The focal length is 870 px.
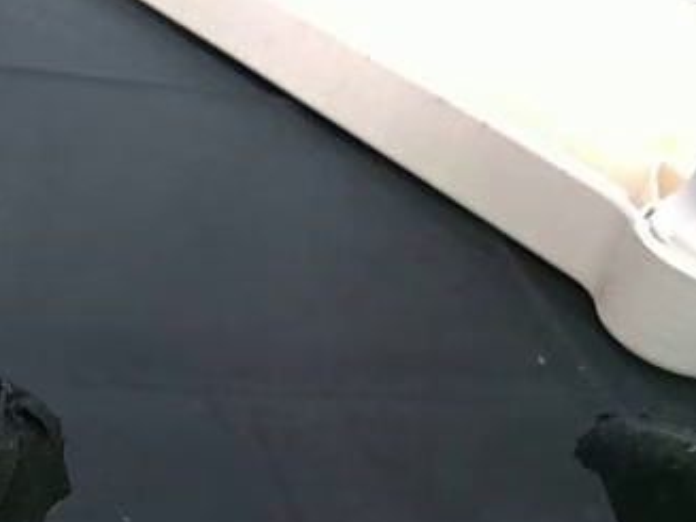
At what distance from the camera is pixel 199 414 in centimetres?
21.2

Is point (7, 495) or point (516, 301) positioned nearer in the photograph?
point (7, 495)

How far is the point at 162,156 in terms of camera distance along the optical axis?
315 millimetres

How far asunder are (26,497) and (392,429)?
5.78 inches

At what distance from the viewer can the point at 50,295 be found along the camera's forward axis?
0.237m

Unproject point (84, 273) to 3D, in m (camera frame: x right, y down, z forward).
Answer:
(-0.076, 0.004, 0.248)

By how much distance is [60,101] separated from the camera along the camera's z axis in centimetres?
33.4

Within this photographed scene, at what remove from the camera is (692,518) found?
0.278 feet

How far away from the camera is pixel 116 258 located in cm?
25.8

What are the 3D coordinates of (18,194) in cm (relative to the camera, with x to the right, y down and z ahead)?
(-10.5, -2.1, 27.4)

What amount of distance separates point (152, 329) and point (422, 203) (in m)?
0.131

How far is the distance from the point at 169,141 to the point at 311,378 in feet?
0.436

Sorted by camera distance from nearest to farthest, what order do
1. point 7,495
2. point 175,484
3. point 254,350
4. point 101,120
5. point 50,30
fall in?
point 7,495 → point 175,484 → point 254,350 → point 101,120 → point 50,30

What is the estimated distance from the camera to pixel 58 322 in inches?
8.98

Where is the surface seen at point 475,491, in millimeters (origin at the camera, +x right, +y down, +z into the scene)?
(31, 56, 212)

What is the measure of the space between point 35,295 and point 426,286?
4.79 inches

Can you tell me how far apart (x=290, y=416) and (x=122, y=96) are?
0.183 m

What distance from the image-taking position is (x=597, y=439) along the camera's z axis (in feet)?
0.347

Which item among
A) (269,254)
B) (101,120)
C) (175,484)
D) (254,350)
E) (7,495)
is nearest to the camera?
(7,495)

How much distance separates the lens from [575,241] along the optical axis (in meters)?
0.302

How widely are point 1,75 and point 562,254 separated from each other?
22.3cm

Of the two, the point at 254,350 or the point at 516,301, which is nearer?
the point at 254,350

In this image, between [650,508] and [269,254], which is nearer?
[650,508]
